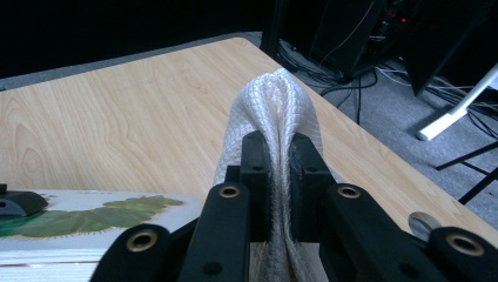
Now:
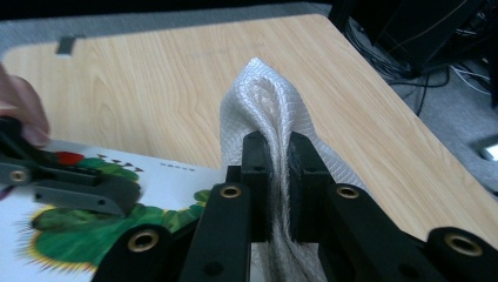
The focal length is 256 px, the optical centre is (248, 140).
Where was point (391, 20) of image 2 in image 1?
[315, 36]
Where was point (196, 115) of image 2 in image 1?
[128, 142]
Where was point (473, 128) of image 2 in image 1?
[406, 116]
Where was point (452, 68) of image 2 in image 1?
[377, 69]
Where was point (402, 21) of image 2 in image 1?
[324, 36]
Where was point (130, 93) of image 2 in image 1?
[58, 133]
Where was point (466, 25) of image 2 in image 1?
[377, 32]
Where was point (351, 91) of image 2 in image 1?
hidden
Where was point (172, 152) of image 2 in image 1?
[105, 180]
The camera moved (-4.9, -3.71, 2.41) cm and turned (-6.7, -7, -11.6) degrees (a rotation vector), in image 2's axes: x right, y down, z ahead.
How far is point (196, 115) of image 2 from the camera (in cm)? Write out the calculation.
Match in image 1: (128, 142)
Lens distortion: small
With the camera's turn undone = (128, 142) rotated by (6.7, 7, 11.6) degrees = (168, 92)
Disparity in x = 168 − 196 = -28 px
Pixels from centre = 168 − 248 = -80 px
Depth = (focal length × move right − pixels from centre × move ahead) ÷ disparity = (256 × (-4.9) − (-80) × 2.41) ÷ (-28) = (-1254.4 − (-192.8)) ÷ (-28) = -1061.6 ÷ (-28) = 37.9 cm
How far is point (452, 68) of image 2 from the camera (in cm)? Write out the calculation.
Match in image 1: (377, 69)
Lens distortion: small
With the camera's turn undone = (377, 69) rotated by (6.7, 7, 11.6) degrees = (441, 63)
Disparity in x = 441 − 452 = -11 px
Pixels from centre = 441 − 248 = 193 px
Depth = (focal length × move right − pixels from centre × move ahead) ÷ disparity = (256 × (-4.9) − 193 × 2.41) ÷ (-11) = (-1254.4 − 465.13) ÷ (-11) = -1719.53 ÷ (-11) = 156.3 cm
